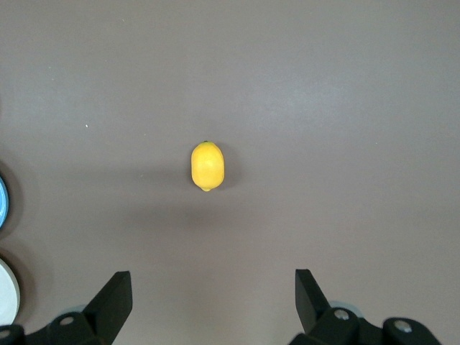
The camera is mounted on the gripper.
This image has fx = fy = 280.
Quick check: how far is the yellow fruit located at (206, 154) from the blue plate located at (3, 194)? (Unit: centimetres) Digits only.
43

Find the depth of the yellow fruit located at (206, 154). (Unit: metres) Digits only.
0.48

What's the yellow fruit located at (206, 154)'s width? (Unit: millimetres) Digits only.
57

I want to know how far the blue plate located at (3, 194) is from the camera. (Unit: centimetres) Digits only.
56

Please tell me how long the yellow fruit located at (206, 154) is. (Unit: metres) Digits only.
0.09

